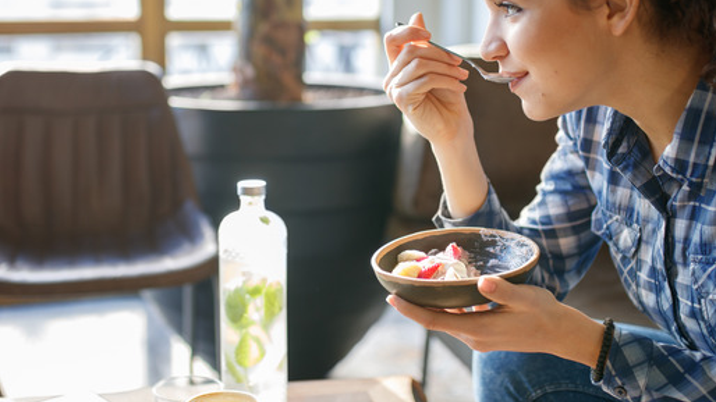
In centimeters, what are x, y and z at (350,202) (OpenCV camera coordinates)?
(-2, 0, 229)

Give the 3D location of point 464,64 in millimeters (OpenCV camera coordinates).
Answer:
(262, -336, 2320)

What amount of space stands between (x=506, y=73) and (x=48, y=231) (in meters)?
1.46

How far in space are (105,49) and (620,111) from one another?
2.26 metres

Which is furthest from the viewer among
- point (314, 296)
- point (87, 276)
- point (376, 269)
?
point (314, 296)

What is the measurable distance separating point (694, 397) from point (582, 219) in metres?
0.42

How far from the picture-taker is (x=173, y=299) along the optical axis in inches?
91.2

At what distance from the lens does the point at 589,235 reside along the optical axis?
56.2 inches

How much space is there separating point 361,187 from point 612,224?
3.43ft

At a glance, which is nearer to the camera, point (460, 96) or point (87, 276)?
point (460, 96)

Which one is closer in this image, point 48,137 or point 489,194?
point 489,194

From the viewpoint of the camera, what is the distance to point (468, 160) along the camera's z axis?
1.35 meters

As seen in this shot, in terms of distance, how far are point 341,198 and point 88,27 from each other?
1197 millimetres

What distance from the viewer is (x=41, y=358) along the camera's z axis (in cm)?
259

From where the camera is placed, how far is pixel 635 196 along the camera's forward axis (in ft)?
4.14

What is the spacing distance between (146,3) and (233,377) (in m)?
1.97

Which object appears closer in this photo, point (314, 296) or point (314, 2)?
point (314, 296)

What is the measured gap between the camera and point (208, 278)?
2282 mm

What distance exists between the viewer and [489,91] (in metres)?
2.25

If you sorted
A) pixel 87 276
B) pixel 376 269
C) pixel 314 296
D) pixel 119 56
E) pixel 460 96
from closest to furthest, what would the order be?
pixel 376 269
pixel 460 96
pixel 87 276
pixel 314 296
pixel 119 56

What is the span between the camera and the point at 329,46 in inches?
132

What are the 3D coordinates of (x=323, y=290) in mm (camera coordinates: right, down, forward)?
(-83, 215, 2291)

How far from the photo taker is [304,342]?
2.33m
